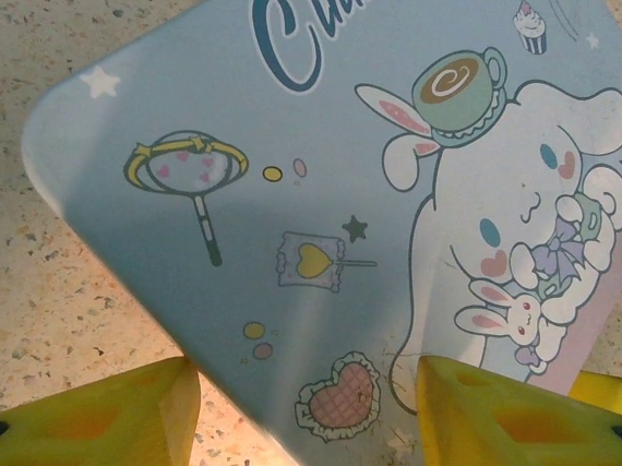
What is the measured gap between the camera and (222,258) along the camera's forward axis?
7.9cm

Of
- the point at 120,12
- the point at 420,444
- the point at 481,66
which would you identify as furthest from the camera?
the point at 120,12

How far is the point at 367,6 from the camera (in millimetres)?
99

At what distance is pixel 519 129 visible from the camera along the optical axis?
11.6 cm

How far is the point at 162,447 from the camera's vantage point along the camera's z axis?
0.072 m

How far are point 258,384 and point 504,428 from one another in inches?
1.70

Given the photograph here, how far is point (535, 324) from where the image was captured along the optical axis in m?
0.110

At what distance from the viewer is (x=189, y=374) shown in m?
0.086

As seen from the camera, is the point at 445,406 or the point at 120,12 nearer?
the point at 445,406

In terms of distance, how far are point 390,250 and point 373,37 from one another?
50 mm

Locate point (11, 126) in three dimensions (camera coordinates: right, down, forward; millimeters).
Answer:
(-95, -34, 130)

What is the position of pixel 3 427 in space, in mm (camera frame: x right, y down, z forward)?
(-46, 29, 62)

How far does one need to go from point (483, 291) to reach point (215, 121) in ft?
0.242

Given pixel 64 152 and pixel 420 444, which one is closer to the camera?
pixel 64 152

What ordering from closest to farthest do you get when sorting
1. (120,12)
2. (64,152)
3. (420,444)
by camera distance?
(64,152) → (420,444) → (120,12)

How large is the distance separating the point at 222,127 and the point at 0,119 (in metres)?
0.095

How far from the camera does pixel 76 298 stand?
0.433 feet

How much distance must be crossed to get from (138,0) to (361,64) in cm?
10.6

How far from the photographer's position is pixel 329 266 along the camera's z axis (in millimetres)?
88

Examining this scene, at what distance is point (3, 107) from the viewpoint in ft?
0.427

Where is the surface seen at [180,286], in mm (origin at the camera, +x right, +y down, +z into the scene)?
(-24, 10, 76)

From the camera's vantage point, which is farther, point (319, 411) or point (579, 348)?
point (579, 348)
